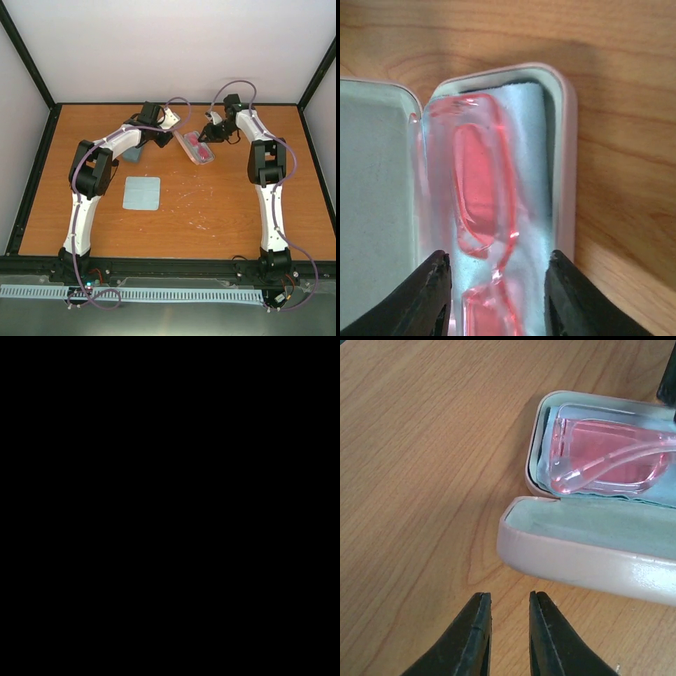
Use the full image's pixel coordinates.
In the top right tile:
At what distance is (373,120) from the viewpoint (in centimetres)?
12.6

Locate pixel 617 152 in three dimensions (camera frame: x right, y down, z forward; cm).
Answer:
(3.9, -0.6, 10.0)

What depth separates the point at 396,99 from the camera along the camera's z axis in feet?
0.43

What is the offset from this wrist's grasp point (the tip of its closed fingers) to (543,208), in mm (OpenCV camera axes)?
(17, -17, 8)

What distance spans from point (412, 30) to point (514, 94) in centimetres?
9.5

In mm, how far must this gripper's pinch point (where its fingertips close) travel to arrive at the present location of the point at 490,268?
25

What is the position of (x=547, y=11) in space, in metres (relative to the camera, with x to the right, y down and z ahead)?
(0.016, -0.063, 0.111)

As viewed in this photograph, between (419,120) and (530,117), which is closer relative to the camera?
(530,117)

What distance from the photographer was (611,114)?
0.329 feet

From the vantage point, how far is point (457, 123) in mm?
116

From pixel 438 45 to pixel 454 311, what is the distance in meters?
0.14

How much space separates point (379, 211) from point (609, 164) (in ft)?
0.34

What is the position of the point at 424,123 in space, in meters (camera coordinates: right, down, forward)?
(-0.039, -0.021, 0.126)

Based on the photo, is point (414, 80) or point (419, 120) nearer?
point (419, 120)

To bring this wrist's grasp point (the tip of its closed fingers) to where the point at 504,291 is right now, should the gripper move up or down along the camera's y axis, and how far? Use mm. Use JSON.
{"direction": "down", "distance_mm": 20}

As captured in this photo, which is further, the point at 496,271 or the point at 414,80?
the point at 414,80

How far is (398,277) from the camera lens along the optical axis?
134mm

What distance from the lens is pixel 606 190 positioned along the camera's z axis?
10.3 cm

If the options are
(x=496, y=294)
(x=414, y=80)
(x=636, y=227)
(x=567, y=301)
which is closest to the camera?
(x=567, y=301)

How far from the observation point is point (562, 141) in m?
0.10

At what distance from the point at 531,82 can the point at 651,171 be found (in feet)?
0.17

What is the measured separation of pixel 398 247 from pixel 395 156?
46 millimetres

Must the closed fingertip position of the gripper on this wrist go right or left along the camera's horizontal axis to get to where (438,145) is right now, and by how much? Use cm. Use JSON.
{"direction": "left", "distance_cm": 2.8}

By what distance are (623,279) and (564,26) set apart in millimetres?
98

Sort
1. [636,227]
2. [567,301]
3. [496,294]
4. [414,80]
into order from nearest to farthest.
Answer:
1. [567,301]
2. [636,227]
3. [496,294]
4. [414,80]

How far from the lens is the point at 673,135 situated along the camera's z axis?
0.09m

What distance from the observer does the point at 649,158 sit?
0.310ft
